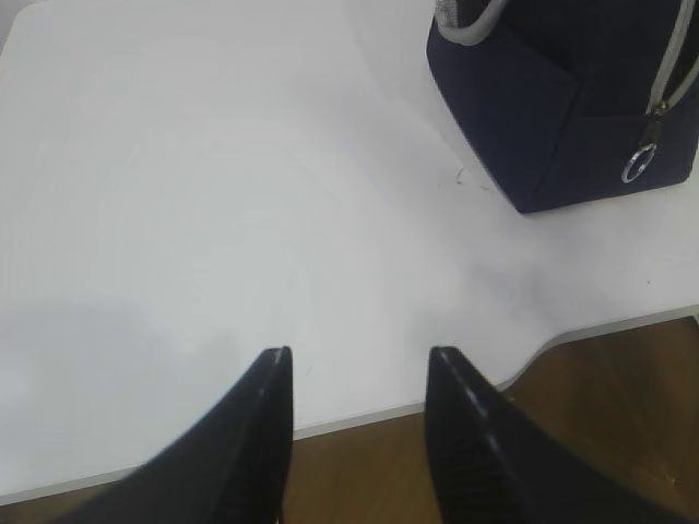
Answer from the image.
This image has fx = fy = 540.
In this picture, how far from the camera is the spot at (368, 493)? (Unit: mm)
848 millimetres
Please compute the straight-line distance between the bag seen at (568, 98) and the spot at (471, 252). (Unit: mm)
127 millimetres
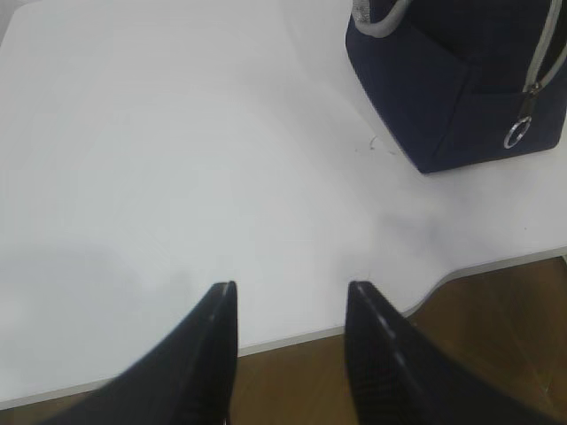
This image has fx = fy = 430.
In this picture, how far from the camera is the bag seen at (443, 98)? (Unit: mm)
343 millimetres
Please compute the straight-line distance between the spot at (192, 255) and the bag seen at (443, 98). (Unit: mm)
241 millimetres
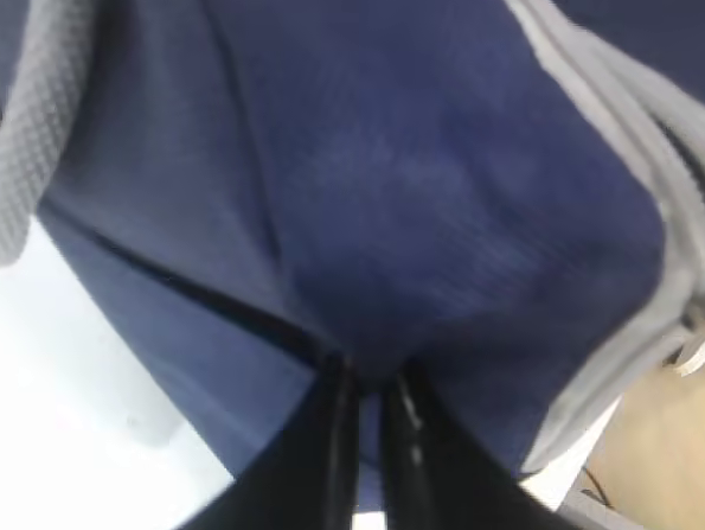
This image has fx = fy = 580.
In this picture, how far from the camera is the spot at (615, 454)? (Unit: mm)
1179 millimetres
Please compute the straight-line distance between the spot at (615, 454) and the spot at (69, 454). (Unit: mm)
1157 millimetres
